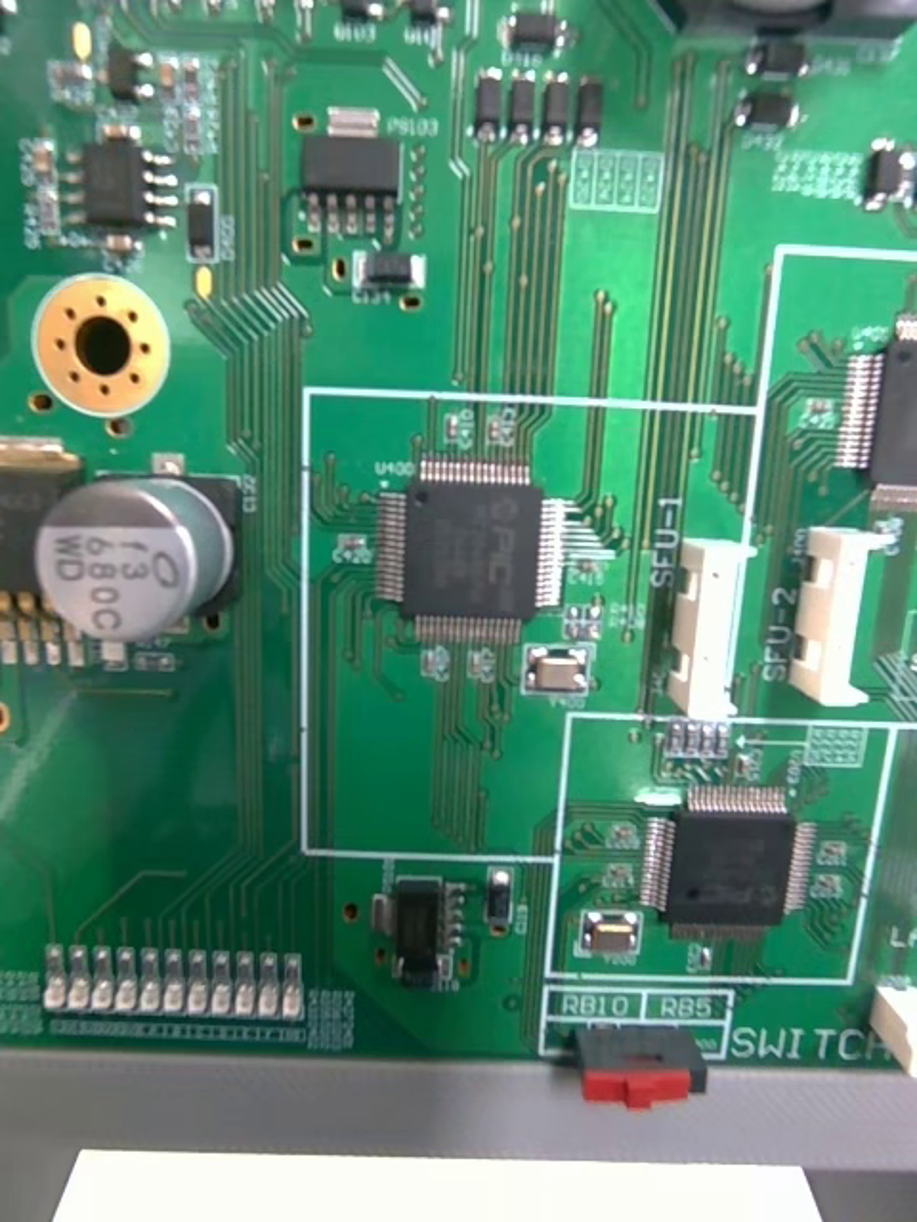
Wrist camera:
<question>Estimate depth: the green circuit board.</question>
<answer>2.3 inches</answer>
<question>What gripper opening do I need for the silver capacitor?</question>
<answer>0.5 inches</answer>
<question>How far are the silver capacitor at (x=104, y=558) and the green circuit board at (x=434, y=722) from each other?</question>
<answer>1.0 inches</answer>
